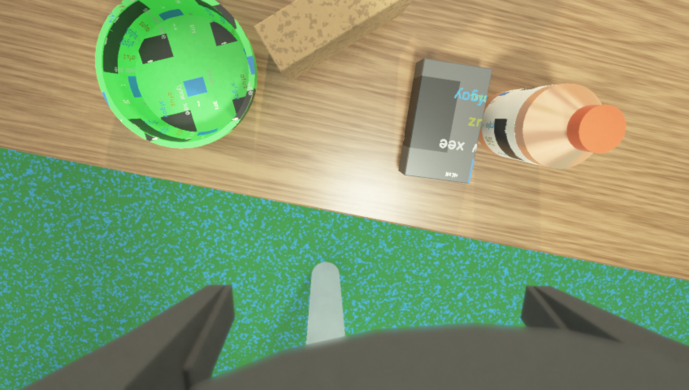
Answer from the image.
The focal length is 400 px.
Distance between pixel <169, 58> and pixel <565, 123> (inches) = 12.5 inches
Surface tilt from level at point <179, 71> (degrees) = 0 degrees
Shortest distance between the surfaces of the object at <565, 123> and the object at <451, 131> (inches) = 0.2 inches
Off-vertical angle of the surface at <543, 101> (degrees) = 34 degrees
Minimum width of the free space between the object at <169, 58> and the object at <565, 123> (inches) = 7.9 inches
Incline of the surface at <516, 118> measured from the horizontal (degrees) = 90 degrees
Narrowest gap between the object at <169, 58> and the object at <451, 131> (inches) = 5.3 inches
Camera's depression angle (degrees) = 78 degrees
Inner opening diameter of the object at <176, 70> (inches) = 4.4 inches
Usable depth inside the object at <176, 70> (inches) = 1.6 inches
